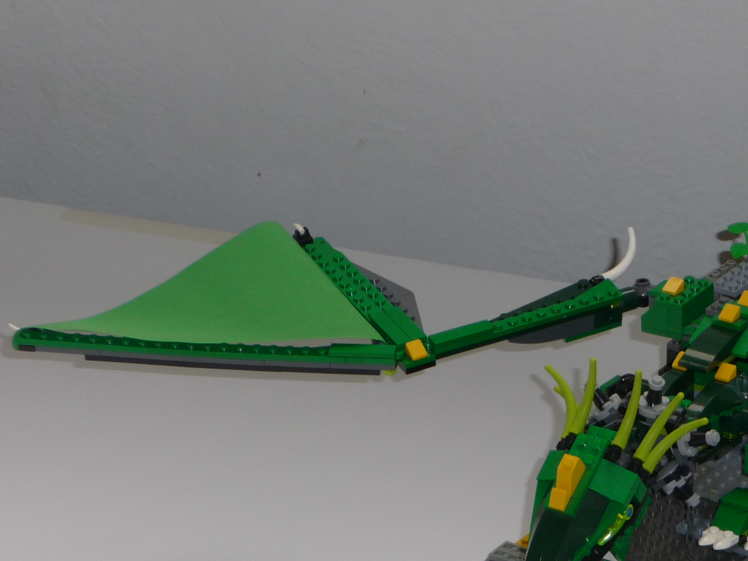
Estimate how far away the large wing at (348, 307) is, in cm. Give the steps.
Edge pixels: (13, 343), (647, 296)
Real size ≈ 32.4 cm
Apparent size = √((647 − 13)² + (343 − 296)²) = 636 px
Focal length ≈ 3270 px
Depth = focal length × real size ÷ apparent size = 3270 × 32.4 ÷ 636 = 166.6 cm
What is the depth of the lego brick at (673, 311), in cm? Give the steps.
Edge pixels: (650, 296), (714, 296)
Real size ≈ 3.2 cm
Apparent size = 714 − 650 = 64 px
Depth = focal length × real size ÷ apparent size = 3270 × 3.2 ÷ 64 = 163.5 cm
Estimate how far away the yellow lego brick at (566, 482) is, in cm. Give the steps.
Edge pixels: (576, 456), (553, 509)
Real size ≈ 2.7 cm
Apparent size = √((576 − 553)² + (509 − 456)²) = 58 px
Depth = focal length × real size ÷ apparent size = 3270 × 2.7 ÷ 58 = 152.2 cm
